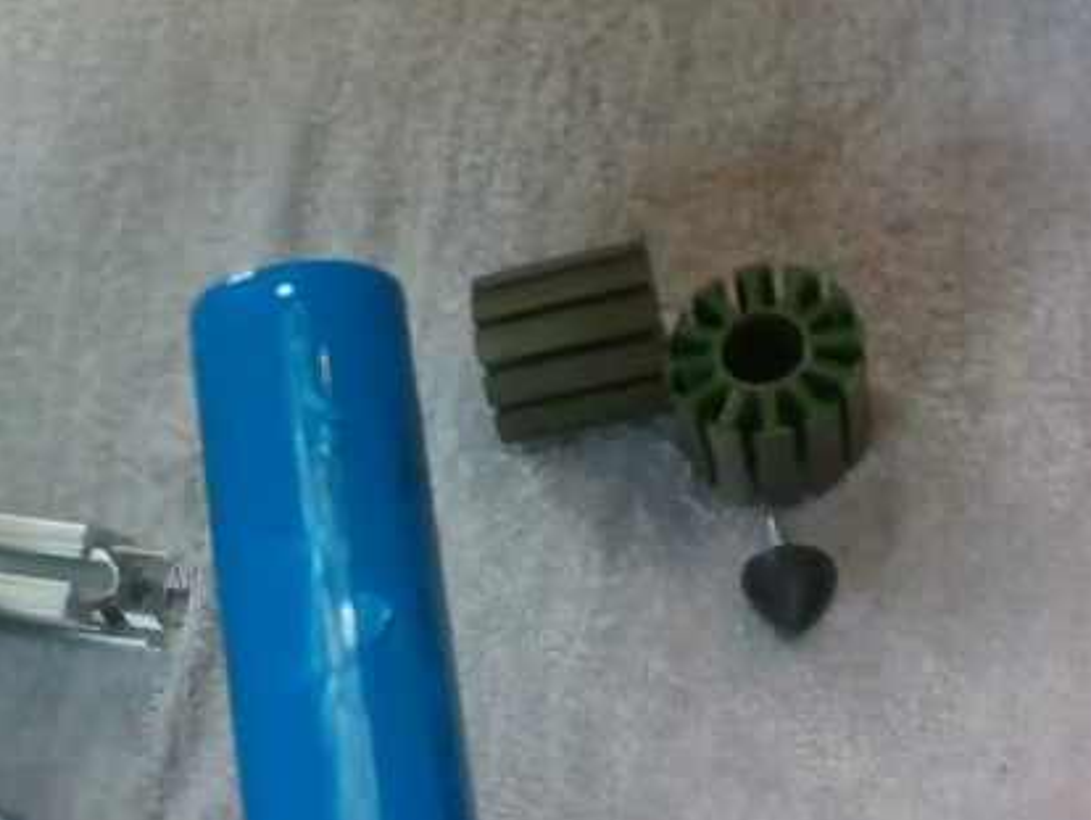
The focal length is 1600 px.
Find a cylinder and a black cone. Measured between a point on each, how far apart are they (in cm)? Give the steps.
Cylinder: pixel (343, 713), depth ≈ 10.1 cm
Black cone: pixel (791, 584), depth ≈ 34.0 cm
Difference in the image plane ≈ 9.8 cm
Depth difference = 34.0 - 10.1 = 23.9 cm
Distance = √(difference in the image plane² + depth difference²) = √(9.8² + 23.9²) = 25.8 cm
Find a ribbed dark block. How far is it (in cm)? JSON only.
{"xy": [567, 341], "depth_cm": 35.9}
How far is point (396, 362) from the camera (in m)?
0.110
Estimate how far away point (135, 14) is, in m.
0.479
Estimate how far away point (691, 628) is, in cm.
36.0
